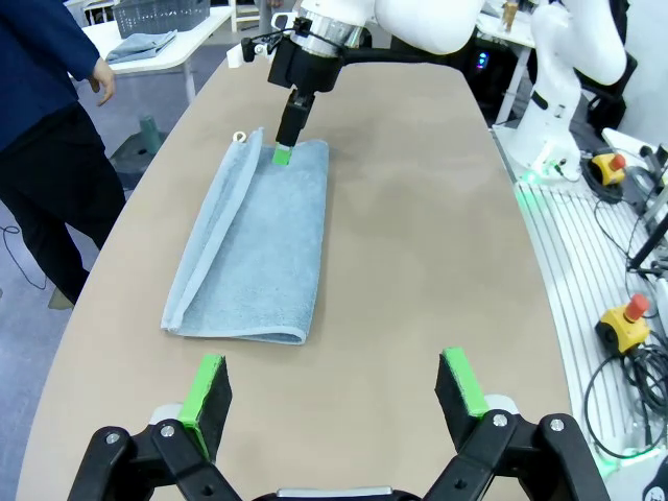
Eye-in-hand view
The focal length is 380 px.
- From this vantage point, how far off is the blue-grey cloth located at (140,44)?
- 89.4 centimetres.
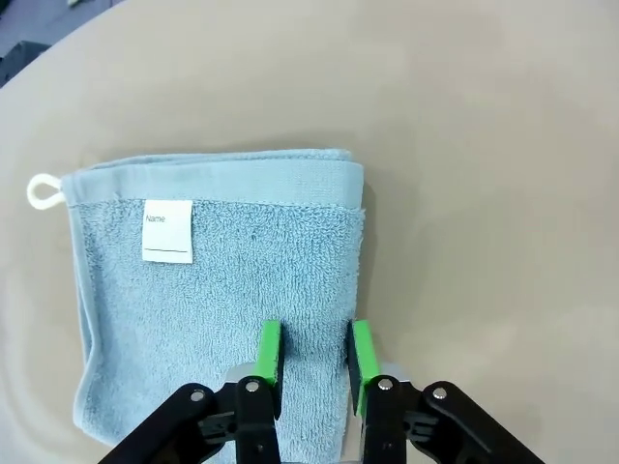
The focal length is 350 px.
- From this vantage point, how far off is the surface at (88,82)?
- 19.7 centimetres.
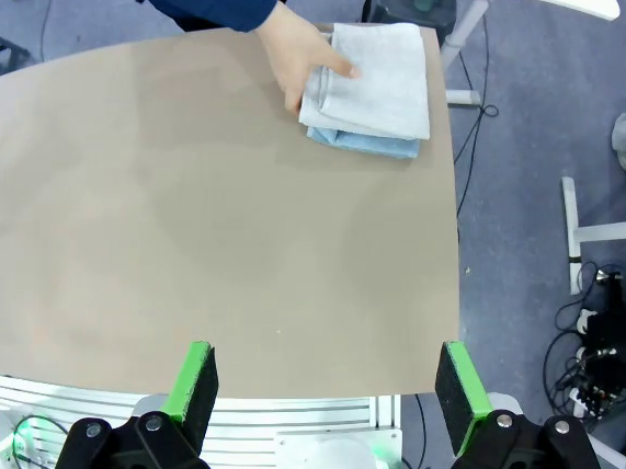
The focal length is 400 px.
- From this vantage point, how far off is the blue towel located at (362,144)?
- 56.6 centimetres.
